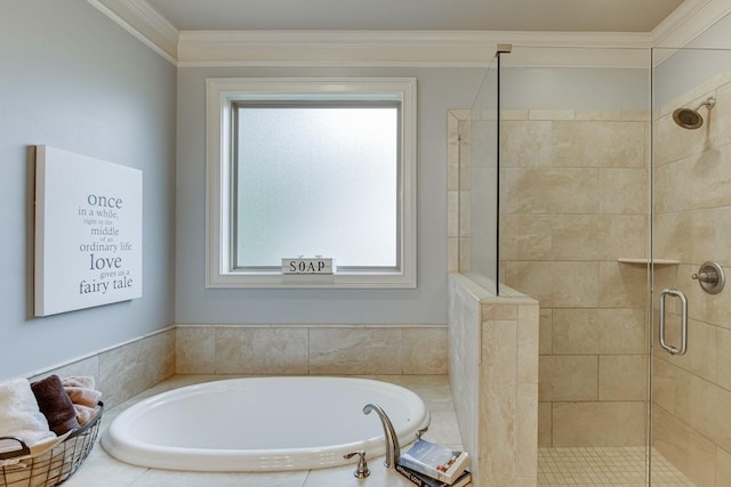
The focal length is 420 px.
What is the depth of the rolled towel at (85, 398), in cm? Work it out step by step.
Edges: (66, 390), (101, 396)
Physical span ≈ 12.5 cm
Span in the image = √((101 - 66)² + (396 - 390)²) = 36 px
Distance = focal length · physical span / span in the image = 420 · 12.5 / 36 = 145.8 cm
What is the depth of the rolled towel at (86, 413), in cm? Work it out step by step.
Edges: (74, 409), (97, 409)
Physical span ≈ 7.6 cm
Span in the image = 97 - 74 = 23 px
Distance = focal length · physical span / span in the image = 420 · 7.6 / 23 = 138.8 cm
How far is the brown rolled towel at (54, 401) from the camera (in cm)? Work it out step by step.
Edges: (43, 378), (66, 433)
Physical span ≈ 19.0 cm
Span in the image = √((66 - 43)² + (433 - 378)²) = 60 px
Distance = focal length · physical span / span in the image = 420 · 19.0 / 60 = 133.0 cm
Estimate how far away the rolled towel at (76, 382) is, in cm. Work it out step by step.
Edges: (61, 382), (95, 382)
Physical span ≈ 12.2 cm
Span in the image = 95 - 61 = 34 px
Distance = focal length · physical span / span in the image = 420 · 12.2 / 34 = 150.7 cm
